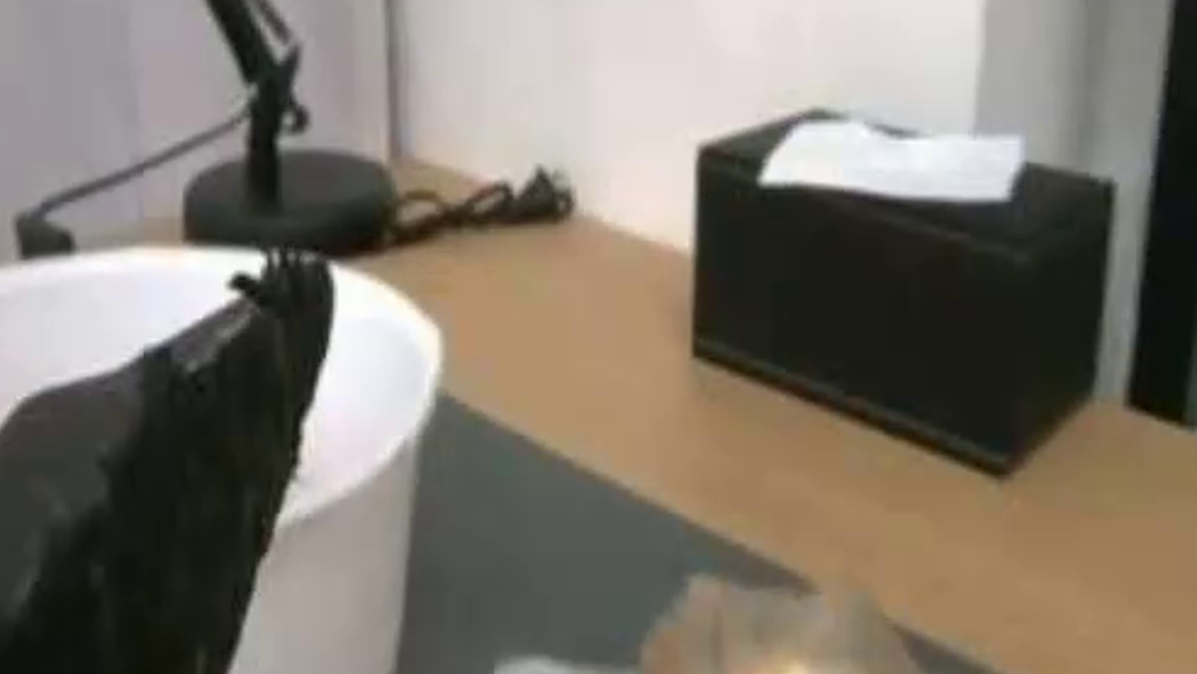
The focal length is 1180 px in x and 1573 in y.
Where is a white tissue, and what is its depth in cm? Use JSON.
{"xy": [828, 156], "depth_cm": 63.3}
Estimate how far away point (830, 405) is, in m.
0.639
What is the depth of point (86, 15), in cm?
110.8
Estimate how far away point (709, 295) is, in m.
0.675
